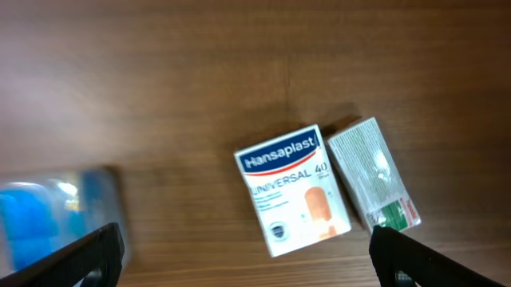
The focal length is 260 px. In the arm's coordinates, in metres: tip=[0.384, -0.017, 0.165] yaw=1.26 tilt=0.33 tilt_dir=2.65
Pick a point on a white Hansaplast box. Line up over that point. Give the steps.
White Hansaplast box: at (284, 167)
Spot straight below the gripper: (244, 165)
Error right in the picture ≈ 0.035 m
Error up in the picture ≈ -0.001 m
Picture right, in the arm's axes = (cos(yaw), sin(yaw)) = (cos(1.26), sin(1.26)) = (0.306, 0.952)
Picture up, in the arm's axes = (-sin(yaw), cos(yaw)) = (-0.952, 0.306)
Move = error right * picture right + error up * picture up = 0.035 * (0.306, 0.952) + (-0.001) * (-0.952, 0.306) = (0.012, 0.033) m
Goal = tip + move = (0.384, -0.017) + (0.012, 0.033) = (0.396, 0.016) m
Distance to move = sqrt(0.012^2 + 0.033^2) = 0.035 m
Lined up to begin with (within 0.02 m)? 0.035 >= 0.02, so no
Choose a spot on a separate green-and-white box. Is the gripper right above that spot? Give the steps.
Separate green-and-white box: at (362, 159)
Spot straight below the gripper: (244, 165)
Error right in the picture ≈ 0.114 m
Error up in the picture ≈ 0.003 m
Picture right, in the arm's axes = (cos(yaw), sin(yaw)) = (cos(1.26), sin(1.26)) = (0.306, 0.952)
Picture up, in the arm's axes = (-sin(yaw), cos(yaw)) = (-0.952, 0.306)
Move = error right * picture right + error up * picture up = 0.114 * (0.306, 0.952) + 0.003 * (-0.952, 0.306) = (0.032, 0.109) m
Goal = tip + move = (0.384, -0.017) + (0.032, 0.109) = (0.416, 0.092) m
Distance to move = sqrt(0.032^2 + 0.109^2) = 0.114 m
Lined up (within 0.02 m)? 0.114 >= 0.02, so no
